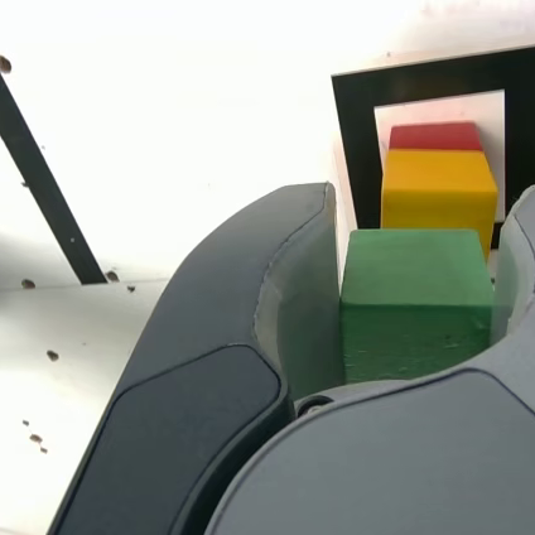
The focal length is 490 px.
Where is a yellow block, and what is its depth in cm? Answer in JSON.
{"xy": [434, 188], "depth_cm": 18.6}
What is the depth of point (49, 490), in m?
0.470
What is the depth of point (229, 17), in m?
0.226
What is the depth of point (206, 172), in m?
0.269
